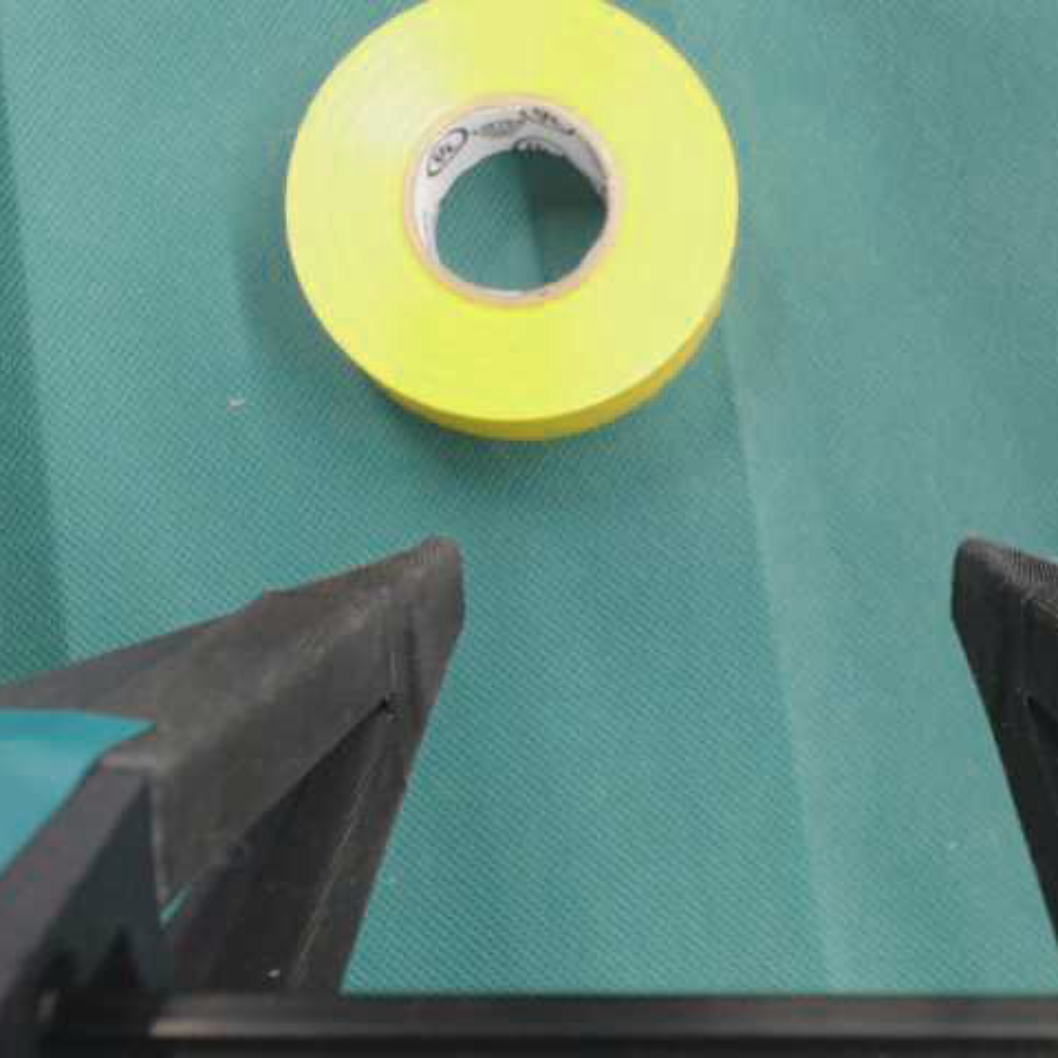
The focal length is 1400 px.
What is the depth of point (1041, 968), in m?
0.231
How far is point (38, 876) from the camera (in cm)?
9.0
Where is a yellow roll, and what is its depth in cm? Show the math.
Pixel: (457, 82)
Opposite edges: (287, 219), (735, 219)
Apparent span = 735 - 287 = 448 px
True span: about 7.3 cm
Depth = focal length * true span / apparent span = 1400 * 7.3 / 448 = 22.8 cm
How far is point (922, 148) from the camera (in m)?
0.251
